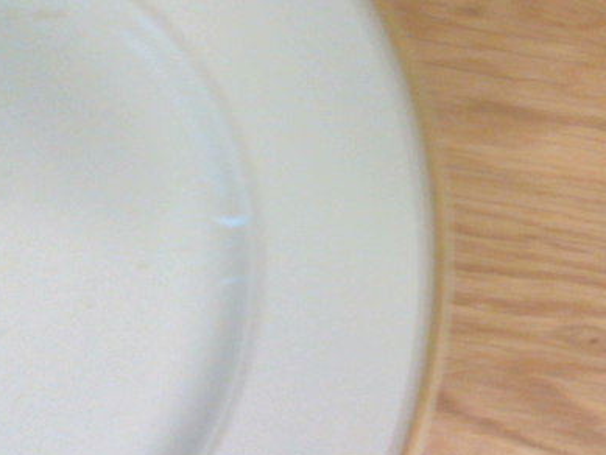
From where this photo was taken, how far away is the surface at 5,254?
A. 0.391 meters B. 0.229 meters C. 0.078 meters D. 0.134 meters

B. 0.229 meters

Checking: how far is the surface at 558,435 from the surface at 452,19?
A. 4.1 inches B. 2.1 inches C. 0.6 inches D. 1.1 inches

A. 4.1 inches

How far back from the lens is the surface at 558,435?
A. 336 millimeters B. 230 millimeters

B. 230 millimeters

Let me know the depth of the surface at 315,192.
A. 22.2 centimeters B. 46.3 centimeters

A. 22.2 centimeters

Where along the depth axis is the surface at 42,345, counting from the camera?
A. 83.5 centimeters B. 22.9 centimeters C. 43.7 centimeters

B. 22.9 centimeters

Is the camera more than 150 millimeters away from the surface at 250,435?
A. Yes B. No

A. Yes

